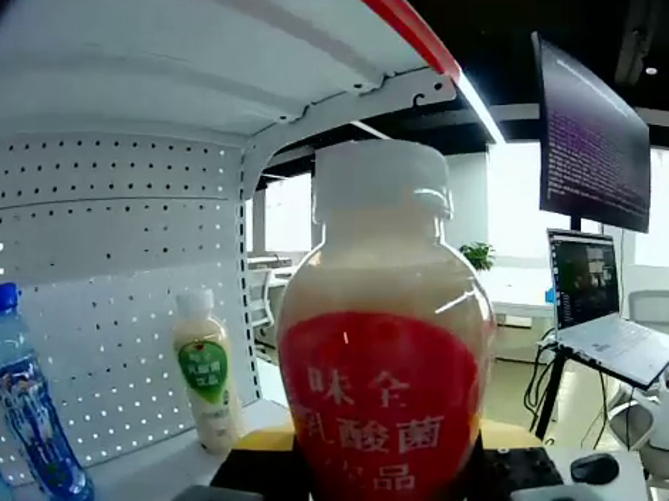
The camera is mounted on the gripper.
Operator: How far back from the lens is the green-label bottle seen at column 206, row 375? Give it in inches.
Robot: around 10 in
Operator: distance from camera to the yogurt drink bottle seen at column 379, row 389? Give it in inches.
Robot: around 2 in
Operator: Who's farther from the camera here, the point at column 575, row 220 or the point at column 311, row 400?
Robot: the point at column 575, row 220
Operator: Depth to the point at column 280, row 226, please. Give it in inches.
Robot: around 232 in
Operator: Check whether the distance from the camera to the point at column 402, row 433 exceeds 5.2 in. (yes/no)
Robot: no
